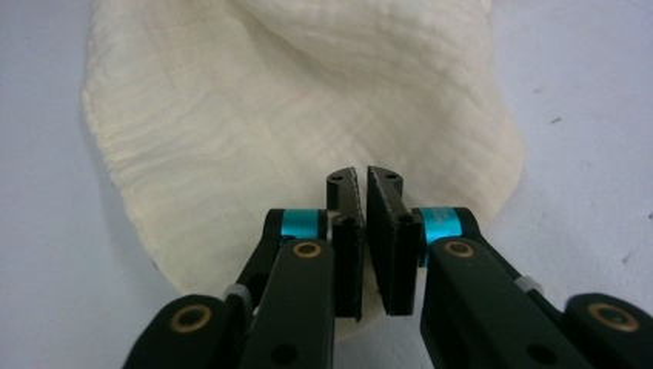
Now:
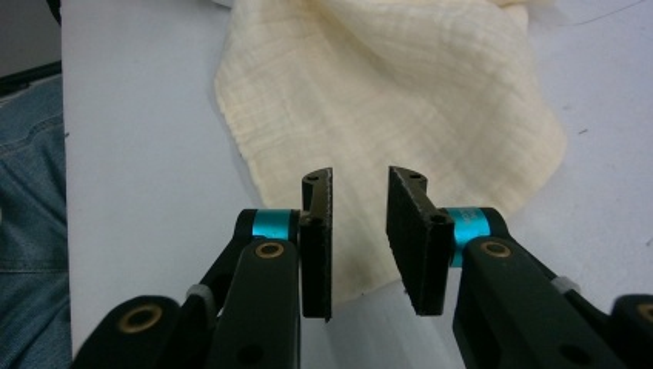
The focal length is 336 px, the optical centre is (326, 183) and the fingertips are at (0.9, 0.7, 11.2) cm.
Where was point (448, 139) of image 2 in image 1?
[387, 151]
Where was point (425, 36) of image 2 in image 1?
[359, 22]
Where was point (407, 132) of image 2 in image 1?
[336, 144]
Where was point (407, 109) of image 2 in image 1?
[337, 115]
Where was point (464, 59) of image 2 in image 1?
[408, 51]
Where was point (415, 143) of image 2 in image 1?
[345, 157]
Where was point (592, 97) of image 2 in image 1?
[567, 77]
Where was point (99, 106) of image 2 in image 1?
out of view
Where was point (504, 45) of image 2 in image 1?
[457, 31]
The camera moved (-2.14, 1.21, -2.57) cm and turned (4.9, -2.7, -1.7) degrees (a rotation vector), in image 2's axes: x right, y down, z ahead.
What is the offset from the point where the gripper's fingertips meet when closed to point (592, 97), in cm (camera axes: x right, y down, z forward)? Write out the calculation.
Same point in image 1: (567, 77)
Lens distortion: small
Corrected for the turn = (567, 77) rotated by (-4.9, 2.7, 1.7) degrees = (589, 112)
Disparity in y = 112 - 97 = 15 px
Pixels from centre = 112 - 183 = -71 px
Depth = (focal length * move down - pixels from centre * move ahead) / disparity = (336 * 1.21 - (-71) * (-2.57)) / 15 = (406.56 - 182.47) / 15 = 224.09 / 15 = 14.9 cm
Right of the camera = (x - centre x) * depth / focal length = (592 - 326) * 14.9 / 336 = 11.8 cm
Down from the camera = (y - centre y) * depth / focal length = (97 - 183) * 14.9 / 336 = -3.8 cm
From the fingertips = (right, down, depth) - fingertips = (11.8, -3.8, 14.9) - (0.9, 0.7, 11.2) = (10.9, -4.5, 3.7) cm
Between the fingers? no
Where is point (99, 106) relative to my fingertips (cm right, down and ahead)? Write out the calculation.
Same point in image 1: out of view, so can't triangulate
Depth: about 18.7 cm
Right of the camera: about -12.8 cm
Down from the camera: about -4.4 cm
From the fingertips = (right, down, depth) - fingertips = (-12.8, -4.4, 18.7) - (0.9, 0.7, 11.2) = (-13.7, -5.1, 7.5) cm
Between the fingers? no
